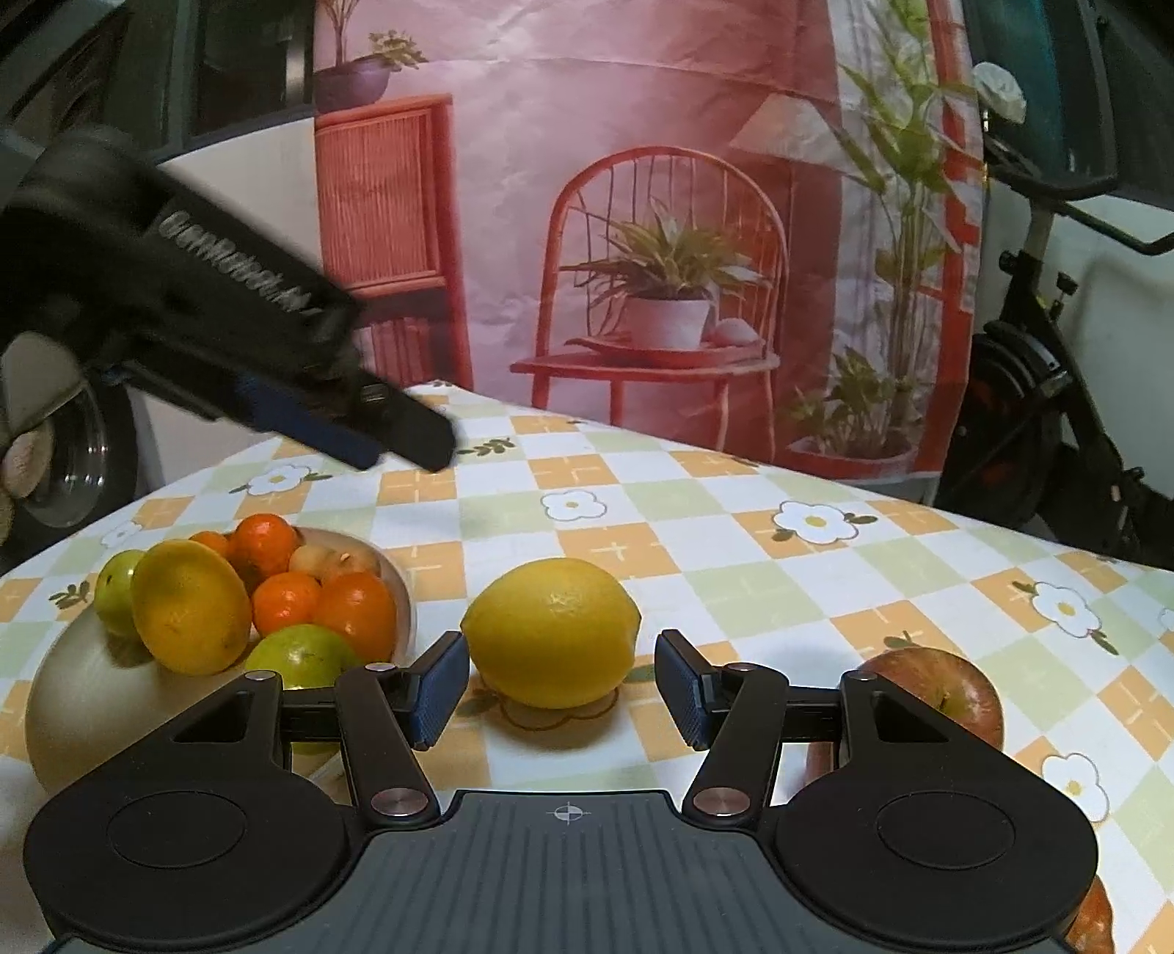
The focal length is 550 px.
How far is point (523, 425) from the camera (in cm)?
47.5
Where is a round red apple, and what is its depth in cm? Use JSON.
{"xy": [939, 677], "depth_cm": 12.5}
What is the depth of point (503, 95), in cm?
61.1
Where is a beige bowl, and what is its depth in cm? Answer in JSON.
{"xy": [132, 697], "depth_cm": 18.0}
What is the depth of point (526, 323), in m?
0.79
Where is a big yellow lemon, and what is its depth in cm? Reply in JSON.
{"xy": [548, 630], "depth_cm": 17.4}
